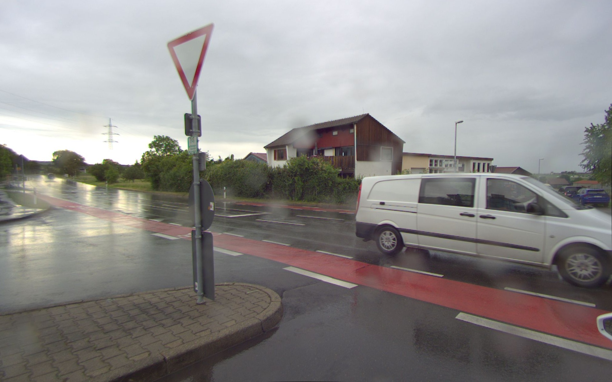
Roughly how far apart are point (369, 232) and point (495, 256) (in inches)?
105

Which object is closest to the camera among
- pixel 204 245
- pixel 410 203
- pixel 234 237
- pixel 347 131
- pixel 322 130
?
pixel 410 203

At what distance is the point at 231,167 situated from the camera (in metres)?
30.9

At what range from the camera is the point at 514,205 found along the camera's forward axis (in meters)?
5.71

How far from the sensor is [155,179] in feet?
143

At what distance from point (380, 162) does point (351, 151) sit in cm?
337

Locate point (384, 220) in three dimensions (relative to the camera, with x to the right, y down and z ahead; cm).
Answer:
(178, 60, 729)

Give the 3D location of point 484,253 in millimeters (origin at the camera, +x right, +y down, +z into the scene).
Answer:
(3352, 1099, 5962)

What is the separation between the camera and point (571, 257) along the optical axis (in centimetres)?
525

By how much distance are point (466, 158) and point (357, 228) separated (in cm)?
4445

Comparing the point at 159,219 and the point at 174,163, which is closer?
the point at 159,219

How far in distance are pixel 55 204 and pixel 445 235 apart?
22.3 meters

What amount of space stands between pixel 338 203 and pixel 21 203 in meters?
21.7

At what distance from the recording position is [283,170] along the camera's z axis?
2744 cm

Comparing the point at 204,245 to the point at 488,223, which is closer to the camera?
the point at 488,223

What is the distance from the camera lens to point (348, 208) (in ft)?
26.3

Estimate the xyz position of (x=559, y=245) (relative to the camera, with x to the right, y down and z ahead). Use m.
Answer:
(4.17, 0.83, 5.21)

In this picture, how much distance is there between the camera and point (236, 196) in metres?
29.1

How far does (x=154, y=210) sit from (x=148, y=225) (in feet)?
116

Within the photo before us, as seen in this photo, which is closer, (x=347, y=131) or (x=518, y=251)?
(x=518, y=251)

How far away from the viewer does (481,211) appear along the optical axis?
600cm

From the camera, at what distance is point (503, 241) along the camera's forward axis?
574cm

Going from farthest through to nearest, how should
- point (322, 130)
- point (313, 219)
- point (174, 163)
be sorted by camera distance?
point (174, 163), point (322, 130), point (313, 219)
